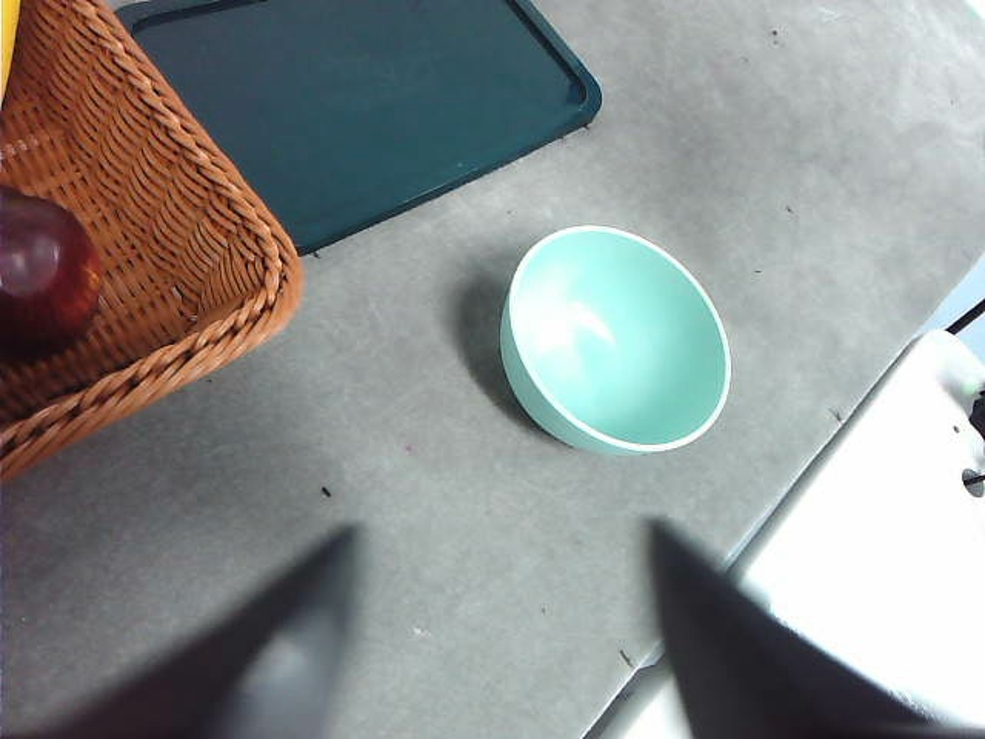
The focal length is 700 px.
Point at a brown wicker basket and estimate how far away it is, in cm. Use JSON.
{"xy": [100, 139], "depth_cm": 30.5}
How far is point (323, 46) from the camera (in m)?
0.408
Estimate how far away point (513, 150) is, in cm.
43.1
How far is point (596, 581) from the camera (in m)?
0.340
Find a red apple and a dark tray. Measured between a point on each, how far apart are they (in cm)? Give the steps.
Red apple: at (50, 260), depth: about 24.1 cm
Dark tray: at (354, 108), depth: about 39.8 cm
Gap across the image: about 13.2 cm
Depth gap = 39.8 - 24.1 = 15.7 cm
Total distance = sqrt(gap across the image^2 + depth gap^2) = sqrt(13.2^2 + 15.7^2) = 20.5 cm
